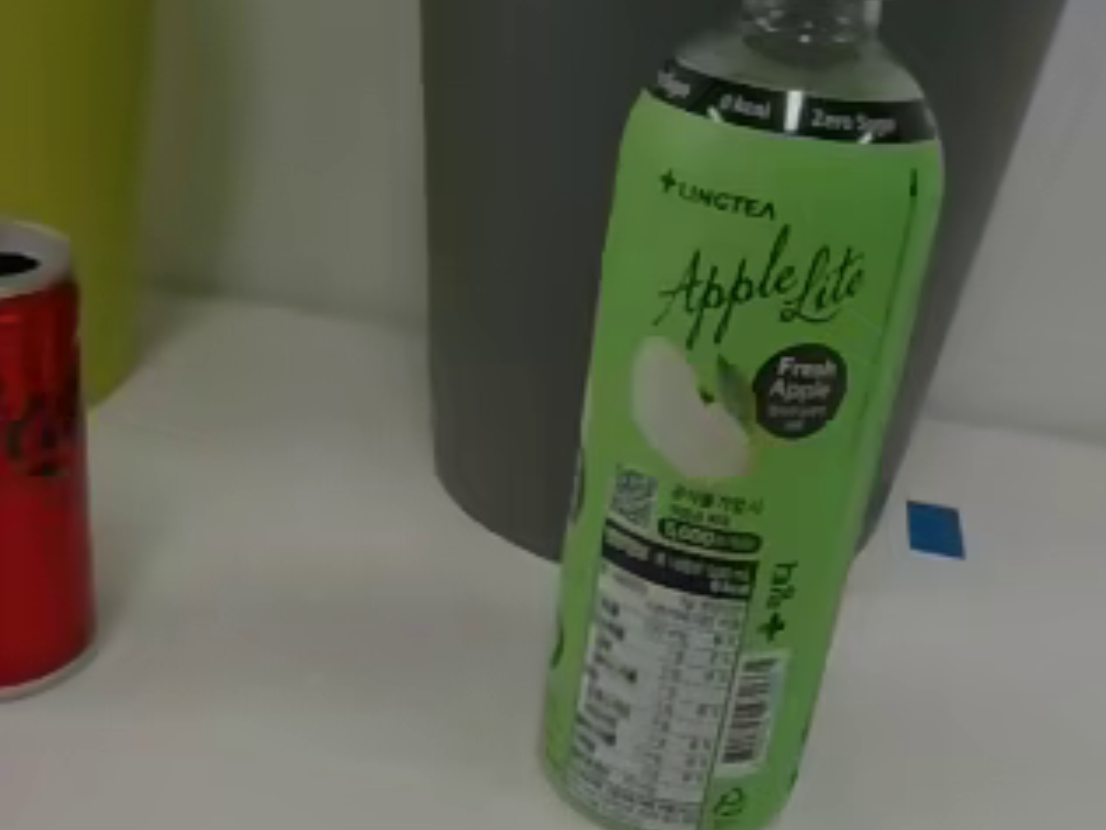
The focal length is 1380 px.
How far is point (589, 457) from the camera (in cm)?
28.7
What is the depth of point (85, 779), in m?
0.310
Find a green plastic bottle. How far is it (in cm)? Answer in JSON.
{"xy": [775, 225], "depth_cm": 24.4}
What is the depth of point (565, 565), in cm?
30.7
